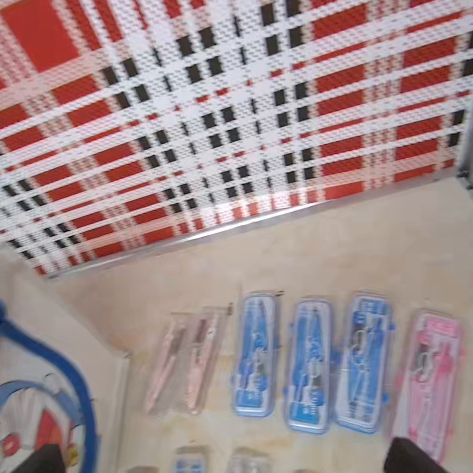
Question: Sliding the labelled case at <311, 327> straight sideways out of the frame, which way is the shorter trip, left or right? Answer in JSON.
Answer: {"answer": "right"}

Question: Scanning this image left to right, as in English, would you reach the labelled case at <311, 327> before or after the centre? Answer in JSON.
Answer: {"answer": "after"}

